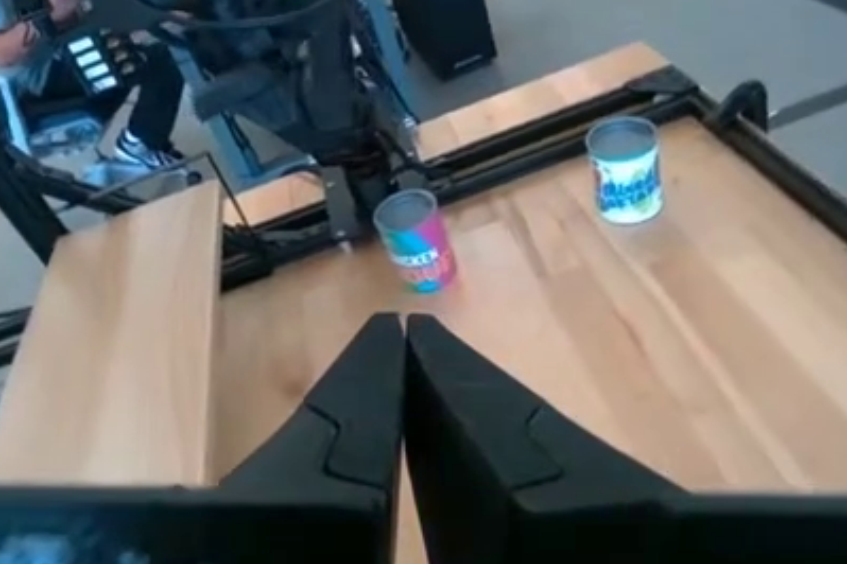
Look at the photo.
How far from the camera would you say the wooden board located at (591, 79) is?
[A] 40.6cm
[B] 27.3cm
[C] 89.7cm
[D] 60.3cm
C
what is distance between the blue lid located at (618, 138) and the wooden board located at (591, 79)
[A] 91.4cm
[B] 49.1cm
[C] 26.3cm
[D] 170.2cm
C
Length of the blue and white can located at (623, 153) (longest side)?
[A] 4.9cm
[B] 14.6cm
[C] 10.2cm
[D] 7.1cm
C
